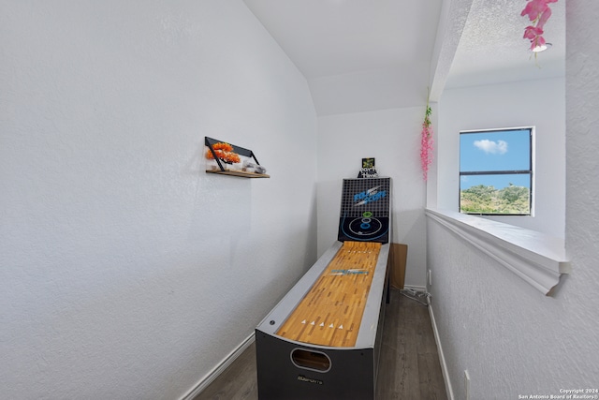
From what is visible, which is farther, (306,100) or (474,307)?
(306,100)

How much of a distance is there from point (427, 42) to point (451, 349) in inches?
107

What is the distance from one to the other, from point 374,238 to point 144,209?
266 cm

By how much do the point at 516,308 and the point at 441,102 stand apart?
13.4 ft

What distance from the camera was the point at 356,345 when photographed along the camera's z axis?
4.37 ft

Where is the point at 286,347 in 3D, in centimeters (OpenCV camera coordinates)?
(-6, 74, 136)

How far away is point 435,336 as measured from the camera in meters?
2.30

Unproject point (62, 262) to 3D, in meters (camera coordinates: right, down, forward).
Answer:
(-0.89, 0.24, 1.01)

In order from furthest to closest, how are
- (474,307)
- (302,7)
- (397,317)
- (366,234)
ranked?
(366,234) → (397,317) → (302,7) → (474,307)

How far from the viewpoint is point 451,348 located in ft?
5.54

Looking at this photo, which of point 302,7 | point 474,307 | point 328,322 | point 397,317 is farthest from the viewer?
point 397,317

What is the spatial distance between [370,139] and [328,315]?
9.05 feet

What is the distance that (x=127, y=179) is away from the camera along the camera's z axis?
125 cm

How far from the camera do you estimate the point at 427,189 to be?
3504 millimetres

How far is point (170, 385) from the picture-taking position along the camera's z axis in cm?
149

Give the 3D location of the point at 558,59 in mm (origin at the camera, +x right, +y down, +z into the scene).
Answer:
(3076, -1669, 3195)

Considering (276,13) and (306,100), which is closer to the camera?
(276,13)

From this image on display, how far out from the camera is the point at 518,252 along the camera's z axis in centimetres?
71

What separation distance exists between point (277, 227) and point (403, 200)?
188 centimetres

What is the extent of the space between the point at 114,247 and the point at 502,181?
15.7 feet

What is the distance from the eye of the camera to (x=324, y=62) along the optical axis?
3158mm

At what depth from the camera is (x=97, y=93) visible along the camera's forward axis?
3.70ft

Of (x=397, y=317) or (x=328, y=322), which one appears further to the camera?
(x=397, y=317)
